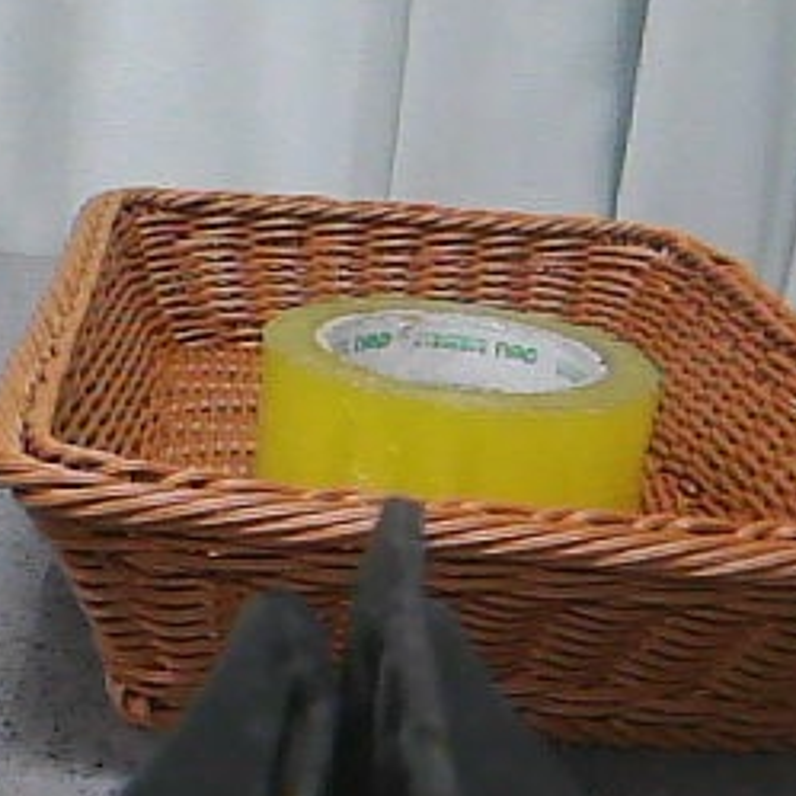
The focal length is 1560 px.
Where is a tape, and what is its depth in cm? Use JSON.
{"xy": [391, 394], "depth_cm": 39.1}
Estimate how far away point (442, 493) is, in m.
0.392
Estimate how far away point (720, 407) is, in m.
0.513
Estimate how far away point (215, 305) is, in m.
0.615
